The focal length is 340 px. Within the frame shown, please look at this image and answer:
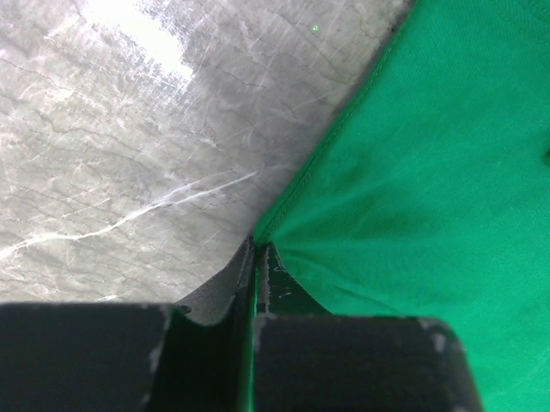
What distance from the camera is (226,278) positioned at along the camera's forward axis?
9.9 centimetres

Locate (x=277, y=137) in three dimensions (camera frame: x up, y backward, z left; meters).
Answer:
(0.026, -0.122, -0.001)

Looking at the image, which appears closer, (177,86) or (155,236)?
(177,86)

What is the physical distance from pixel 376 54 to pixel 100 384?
112mm

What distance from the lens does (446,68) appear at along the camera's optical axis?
11.0cm

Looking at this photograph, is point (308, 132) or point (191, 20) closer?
point (191, 20)

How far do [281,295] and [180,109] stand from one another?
0.072 metres

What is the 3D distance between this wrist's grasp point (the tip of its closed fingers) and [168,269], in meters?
0.046

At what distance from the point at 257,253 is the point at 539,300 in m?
0.165

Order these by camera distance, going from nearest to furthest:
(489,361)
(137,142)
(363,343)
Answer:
(363,343) < (137,142) < (489,361)

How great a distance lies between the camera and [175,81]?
11.0 centimetres

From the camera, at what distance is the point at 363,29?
0.103 m

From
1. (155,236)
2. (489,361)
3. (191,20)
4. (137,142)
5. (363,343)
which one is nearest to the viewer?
(363,343)

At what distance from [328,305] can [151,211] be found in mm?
99

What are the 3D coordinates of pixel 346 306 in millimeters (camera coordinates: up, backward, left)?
(-52, -176, -38)

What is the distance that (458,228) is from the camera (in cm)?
15.2

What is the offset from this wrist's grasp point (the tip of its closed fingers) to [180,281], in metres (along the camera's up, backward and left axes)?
(-0.018, -0.014, 0.040)

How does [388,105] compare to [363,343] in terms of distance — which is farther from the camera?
[388,105]

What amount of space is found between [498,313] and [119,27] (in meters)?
0.226

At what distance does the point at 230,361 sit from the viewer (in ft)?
0.199

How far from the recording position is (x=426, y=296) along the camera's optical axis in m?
0.176

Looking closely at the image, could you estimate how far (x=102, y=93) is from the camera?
0.111m

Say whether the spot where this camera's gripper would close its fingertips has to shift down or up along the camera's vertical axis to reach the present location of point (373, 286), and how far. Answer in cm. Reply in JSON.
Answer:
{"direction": "down", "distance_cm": 2.2}

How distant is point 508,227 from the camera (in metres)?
0.153

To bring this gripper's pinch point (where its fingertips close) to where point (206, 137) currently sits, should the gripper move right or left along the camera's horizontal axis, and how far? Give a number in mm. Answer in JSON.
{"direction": "left", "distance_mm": 18}

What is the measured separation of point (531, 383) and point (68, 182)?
29.9 centimetres

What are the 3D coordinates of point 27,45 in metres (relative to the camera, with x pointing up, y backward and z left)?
(0.050, -0.102, 0.075)
